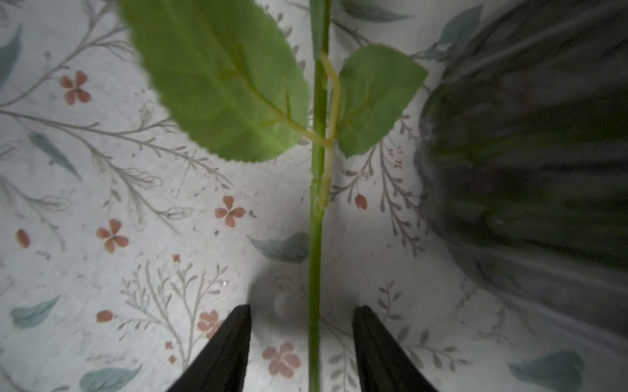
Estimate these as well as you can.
Input: Along the gripper's forward direction, how far do the fingertips have left to the green stem near [319, 30]?
(A) 2.9 cm
(B) 4.4 cm
(C) 2.0 cm
(D) 1.3 cm
Output: B
Input: What planar nudge makes the fingers point straight at the green stem near [319, 30]?
(A) right by 0.5 cm, then down by 10.2 cm
(B) right by 0.5 cm, then up by 10.2 cm
Output: B
